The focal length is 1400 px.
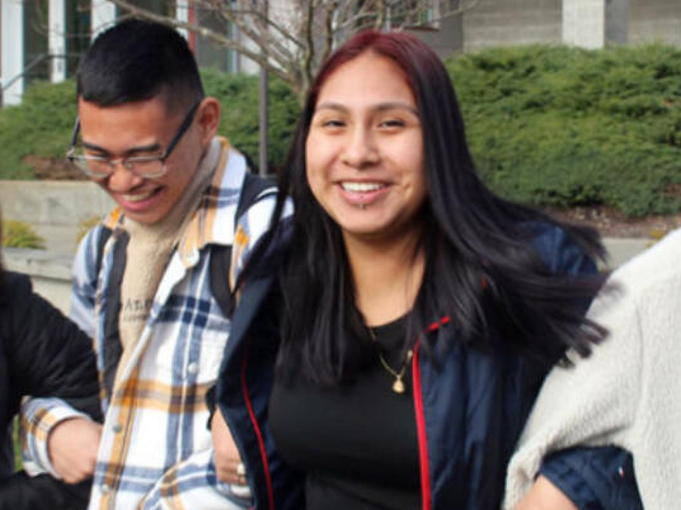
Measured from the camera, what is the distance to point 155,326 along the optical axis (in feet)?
9.88

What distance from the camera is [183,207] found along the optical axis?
313cm

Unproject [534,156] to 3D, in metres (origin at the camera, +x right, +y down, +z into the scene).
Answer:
(2.16, -1.10, 15.60)

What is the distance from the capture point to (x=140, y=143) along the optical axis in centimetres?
302

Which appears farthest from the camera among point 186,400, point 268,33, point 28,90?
point 28,90

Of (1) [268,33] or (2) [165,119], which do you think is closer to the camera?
(2) [165,119]

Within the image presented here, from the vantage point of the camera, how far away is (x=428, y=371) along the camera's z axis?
247 centimetres

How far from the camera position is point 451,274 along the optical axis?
8.26 feet

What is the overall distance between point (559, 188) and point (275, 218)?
1276cm

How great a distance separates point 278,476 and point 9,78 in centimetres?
2298

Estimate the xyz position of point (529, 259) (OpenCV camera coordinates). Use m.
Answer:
(0.33, 0.01, 2.46)

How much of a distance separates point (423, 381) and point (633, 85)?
45.4 ft

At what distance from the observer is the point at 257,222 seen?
3.08 m

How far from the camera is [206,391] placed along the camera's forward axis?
2982 mm

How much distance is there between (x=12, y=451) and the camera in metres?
3.15

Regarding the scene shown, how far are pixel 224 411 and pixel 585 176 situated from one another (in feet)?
42.2

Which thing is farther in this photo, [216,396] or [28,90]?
[28,90]

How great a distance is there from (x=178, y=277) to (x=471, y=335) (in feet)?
2.70

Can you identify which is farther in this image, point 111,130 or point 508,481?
point 111,130

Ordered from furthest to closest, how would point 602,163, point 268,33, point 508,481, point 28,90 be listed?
1. point 28,90
2. point 602,163
3. point 268,33
4. point 508,481

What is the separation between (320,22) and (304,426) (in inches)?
257

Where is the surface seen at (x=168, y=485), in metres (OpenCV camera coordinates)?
(-0.36, 0.48, 2.91)

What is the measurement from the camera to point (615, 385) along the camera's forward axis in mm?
2240
